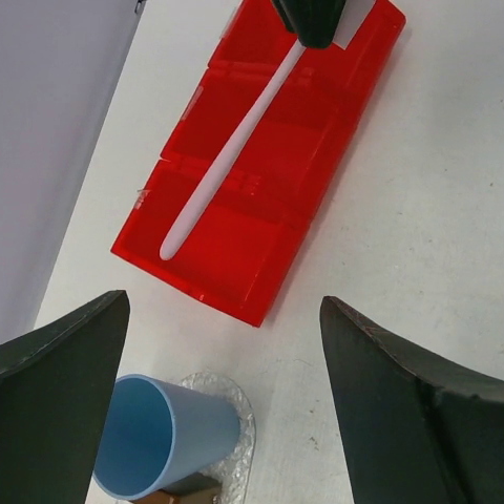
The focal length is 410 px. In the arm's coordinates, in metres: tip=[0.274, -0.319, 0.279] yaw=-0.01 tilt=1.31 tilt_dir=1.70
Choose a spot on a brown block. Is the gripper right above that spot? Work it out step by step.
Brown block: at (186, 488)
Where the gripper would land: (369, 378)
Offset right in the image ≈ -0.154 m
Offset up in the image ≈ -0.092 m
Image right, in the arm's axes = (cos(yaw), sin(yaw)) = (cos(-0.01), sin(-0.01)) = (1.000, -0.010)
Image up, in the arm's axes = (-sin(yaw), cos(yaw)) = (0.010, 1.000)
Move = offset right × image right + offset up × image up = -0.154 × (1.000, -0.010) + (-0.092) × (0.010, 1.000) = (-0.155, -0.090) m
New position = tip + move = (0.274, -0.319) + (-0.155, -0.090) = (0.119, -0.409) m
Length of the move = √((-0.155)² + (-0.090)²) = 0.179 m
Lined up (within 0.02 m)? 0.179 ≥ 0.02, so no
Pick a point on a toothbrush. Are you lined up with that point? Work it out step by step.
Toothbrush: at (227, 156)
Where the gripper would land: (369, 378)
Offset right in the image ≈ -0.019 m
Offset up in the image ≈ 0.092 m
Image right, in the arm's axes = (cos(yaw), sin(yaw)) = (cos(-0.01), sin(-0.01)) = (1.000, -0.010)
Image up, in the arm's axes = (-sin(yaw), cos(yaw)) = (0.010, 1.000)
Move = offset right × image right + offset up × image up = -0.019 × (1.000, -0.010) + 0.092 × (0.010, 1.000) = (-0.018, 0.092) m
New position = tip + move = (0.274, -0.319) + (-0.018, 0.092) = (0.256, -0.227) m
Length of the move = √((-0.018)² + 0.092²) = 0.094 m
Lined up (within 0.02 m)? 0.094 ≥ 0.02, so no
